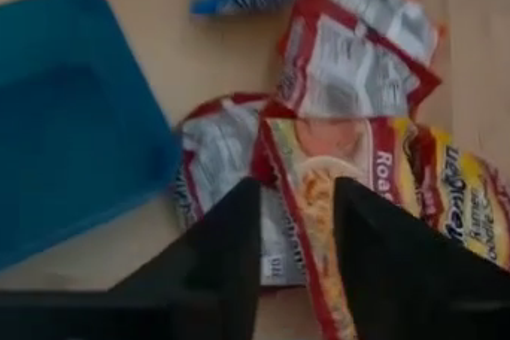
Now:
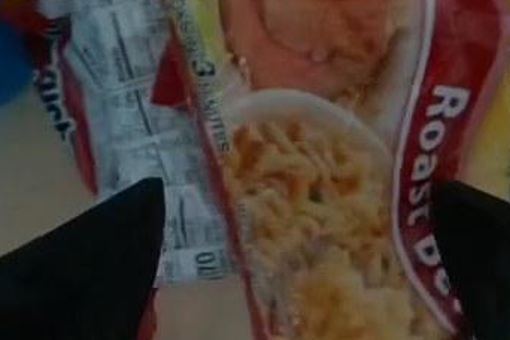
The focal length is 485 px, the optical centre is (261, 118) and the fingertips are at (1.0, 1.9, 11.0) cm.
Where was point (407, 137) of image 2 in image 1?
[372, 171]
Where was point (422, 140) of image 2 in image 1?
[379, 173]
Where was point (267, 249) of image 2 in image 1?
[322, 229]
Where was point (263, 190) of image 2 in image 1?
[316, 201]
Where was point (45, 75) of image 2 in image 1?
[178, 180]
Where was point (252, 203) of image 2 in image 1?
[312, 209]
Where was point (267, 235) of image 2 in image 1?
[321, 223]
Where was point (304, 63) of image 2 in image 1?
[328, 146]
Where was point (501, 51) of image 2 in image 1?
[397, 143]
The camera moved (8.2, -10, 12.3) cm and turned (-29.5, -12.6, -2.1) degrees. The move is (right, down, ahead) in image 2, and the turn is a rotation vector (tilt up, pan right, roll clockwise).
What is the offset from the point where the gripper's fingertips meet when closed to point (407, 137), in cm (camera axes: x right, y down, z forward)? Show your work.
Match in image 1: (372, 171)
Lens distortion: small
With the camera's turn undone = (372, 171) rotated by (29.5, 12.6, 2.1) degrees = (512, -91)
Shift in y = -91 - 137 = -228 px
Pixels from centre = -91 - 118 = -209 px
Depth = (focal length * move down - pixels from centre * move ahead) / shift = (485 * (-10) - (-209) * 12.3) / (-228) = (-4850 - (-2570.7)) / (-228) = -2279.3 / (-228) = 10.0 cm
Right of the camera = (x - centre x) * depth / focal length = (407 - 261) * 10.0 / 485 = 3.0 cm
Down from the camera = (y - centre y) * depth / focal length = (137 - 118) * 10.0 / 485 = 0.4 cm
Offset = (right, down, depth) - fingertips = (3.0, 0.4, 10.0) - (1.0, 1.9, 11.0) = (2.0, -1.5, -1.0) cm
Is that point where the fingertips would close? maybe
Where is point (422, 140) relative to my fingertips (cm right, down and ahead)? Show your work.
Match in image 1: (379, 173)
Lens distortion: small
With the camera's turn undone = (379, 173) rotated by (29.5, 12.6, 2.1) degrees = (521, -88)
Shift in y = -88 - 140 = -228 px
Pixels from centre = -88 - 118 = -206 px
Depth = (focal length * move down - pixels from centre * move ahead) / shift = (485 * (-10) - (-206) * 12.3) / (-228) = (-4850 - (-2533.8)) / (-228) = -2316.2 / (-228) = 10.2 cm
Right of the camera = (x - centre x) * depth / focal length = (422 - 261) * 10.2 / 485 = 3.4 cm
Down from the camera = (y - centre y) * depth / focal length = (140 - 118) * 10.2 / 485 = 0.5 cm
Offset = (right, down, depth) - fingertips = (3.4, 0.5, 10.2) - (1.0, 1.9, 11.0) = (2.4, -1.4, -0.8) cm
Is that point where the fingertips would close? maybe
